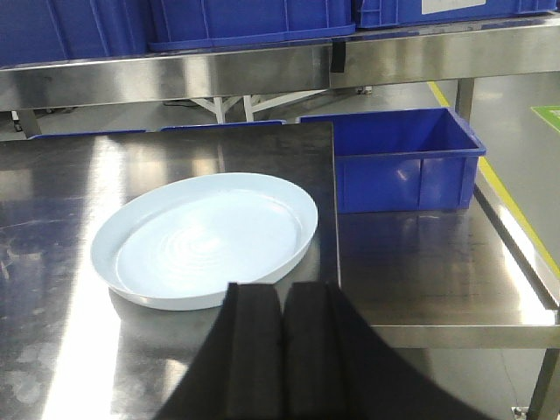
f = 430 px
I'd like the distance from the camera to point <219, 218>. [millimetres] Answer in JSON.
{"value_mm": 401}

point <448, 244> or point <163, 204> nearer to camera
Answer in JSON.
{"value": "point <163, 204>"}

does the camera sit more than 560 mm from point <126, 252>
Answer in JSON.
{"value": false}

